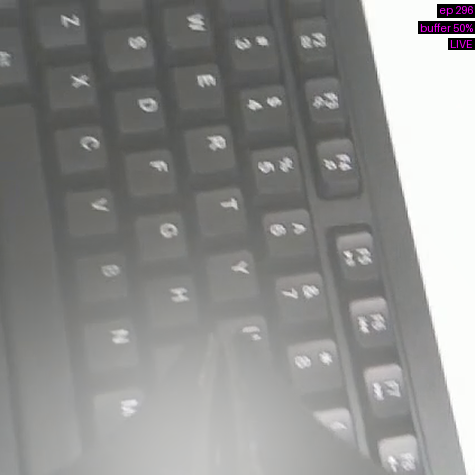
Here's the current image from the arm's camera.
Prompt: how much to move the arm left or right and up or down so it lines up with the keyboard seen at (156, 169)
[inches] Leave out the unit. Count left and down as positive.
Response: (0.7, -1.5)

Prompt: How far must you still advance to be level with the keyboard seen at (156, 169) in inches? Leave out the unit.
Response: 2.5

